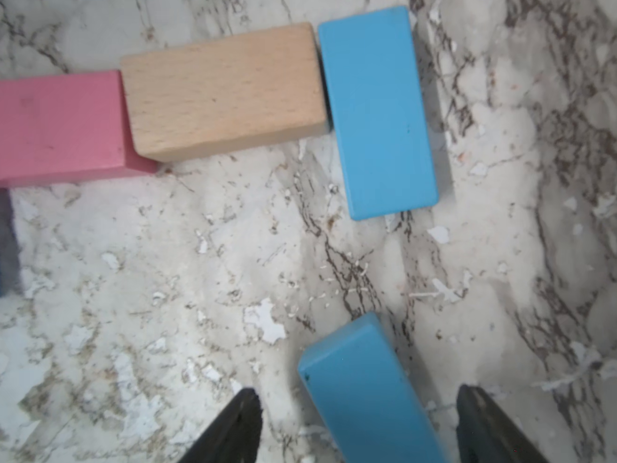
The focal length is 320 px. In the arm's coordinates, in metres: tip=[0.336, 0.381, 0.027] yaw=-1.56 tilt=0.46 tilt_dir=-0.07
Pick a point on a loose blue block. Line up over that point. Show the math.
Loose blue block: at (372, 407)
Where the gripper would land: (353, 400)
Offset right in the picture ≈ 0.006 m
Offset up in the picture ≈ -0.002 m
Picture right, in the arm's axes = (cos(yaw), sin(yaw)) = (cos(-1.56), sin(-1.56)) = (0.011, -1.000)
Picture up, in the arm's axes = (-sin(yaw), cos(yaw)) = (1.000, 0.011)
Move = offset right · picture right + offset up · picture up = 0.006 · (0.011, -1.000) + (-0.002) · (1.000, 0.011) = (-0.002, -0.006) m
New position = tip + move = (0.336, 0.381) + (-0.002, -0.006) = (0.334, 0.375) m
Distance to move = √((-0.002)² + (-0.006)²) = 0.006 m
Lined up before the move (within 0.02 m)? 0.006 < 0.02, so yes
